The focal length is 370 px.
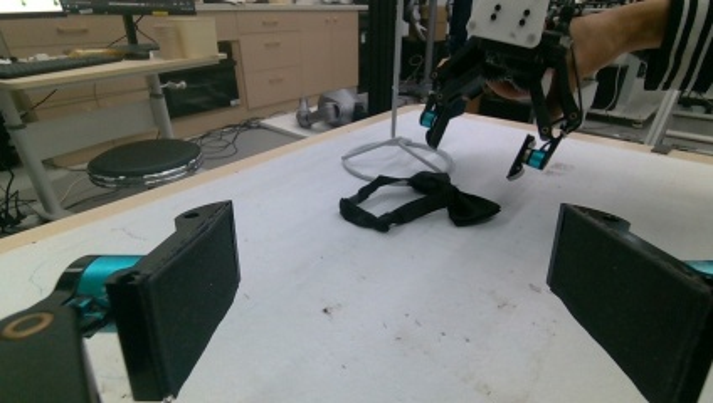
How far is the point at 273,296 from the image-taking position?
25.1cm

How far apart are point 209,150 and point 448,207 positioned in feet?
7.44

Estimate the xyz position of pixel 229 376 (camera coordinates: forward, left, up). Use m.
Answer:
(0.196, 0.069, -0.095)

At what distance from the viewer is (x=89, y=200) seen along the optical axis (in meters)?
1.75

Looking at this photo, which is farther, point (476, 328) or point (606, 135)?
point (606, 135)

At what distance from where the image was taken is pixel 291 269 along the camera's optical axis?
0.908 feet

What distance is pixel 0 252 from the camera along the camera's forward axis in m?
0.32

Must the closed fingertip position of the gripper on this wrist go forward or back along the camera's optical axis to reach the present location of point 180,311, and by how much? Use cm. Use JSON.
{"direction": "back", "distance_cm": 4.9}

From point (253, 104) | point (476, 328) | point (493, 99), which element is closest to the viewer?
point (476, 328)

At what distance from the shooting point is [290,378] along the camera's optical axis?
19.5cm

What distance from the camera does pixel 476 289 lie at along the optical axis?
0.26 metres

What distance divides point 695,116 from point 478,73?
3.71 m

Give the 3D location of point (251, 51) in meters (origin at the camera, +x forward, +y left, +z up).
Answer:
(2.691, 0.778, 1.113)

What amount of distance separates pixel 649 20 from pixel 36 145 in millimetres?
1864

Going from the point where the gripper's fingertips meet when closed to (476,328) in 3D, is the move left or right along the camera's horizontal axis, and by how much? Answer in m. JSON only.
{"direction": "right", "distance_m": 0.065}

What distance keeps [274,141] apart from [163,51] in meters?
1.06

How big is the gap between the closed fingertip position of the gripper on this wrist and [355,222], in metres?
0.22

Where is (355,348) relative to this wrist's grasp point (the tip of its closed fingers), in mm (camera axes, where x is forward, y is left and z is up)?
(99, 10, -78)

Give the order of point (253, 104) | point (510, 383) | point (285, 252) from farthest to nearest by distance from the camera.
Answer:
point (253, 104)
point (285, 252)
point (510, 383)

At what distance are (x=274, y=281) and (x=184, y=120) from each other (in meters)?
2.63

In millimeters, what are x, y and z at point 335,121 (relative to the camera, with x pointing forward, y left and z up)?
(2503, 145, 547)

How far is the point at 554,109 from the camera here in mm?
302

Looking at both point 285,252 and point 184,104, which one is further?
point 184,104

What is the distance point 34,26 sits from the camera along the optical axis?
179.9 centimetres

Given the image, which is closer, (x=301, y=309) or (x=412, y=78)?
(x=301, y=309)

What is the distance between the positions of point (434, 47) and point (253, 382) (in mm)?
3783

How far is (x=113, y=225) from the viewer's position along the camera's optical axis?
334 millimetres
